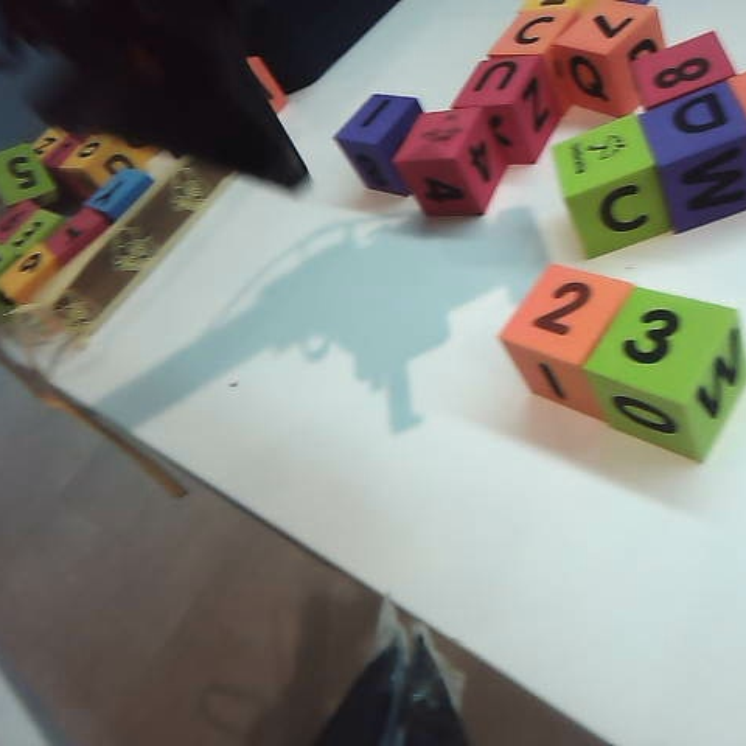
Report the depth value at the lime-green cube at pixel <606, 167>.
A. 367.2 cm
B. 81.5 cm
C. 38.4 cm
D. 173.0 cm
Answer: C
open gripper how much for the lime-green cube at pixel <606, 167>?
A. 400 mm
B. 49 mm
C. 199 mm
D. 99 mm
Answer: B
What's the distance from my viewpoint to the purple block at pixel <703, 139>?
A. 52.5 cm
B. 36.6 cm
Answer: B
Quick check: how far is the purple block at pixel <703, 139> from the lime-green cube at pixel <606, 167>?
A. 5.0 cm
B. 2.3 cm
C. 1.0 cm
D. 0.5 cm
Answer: A
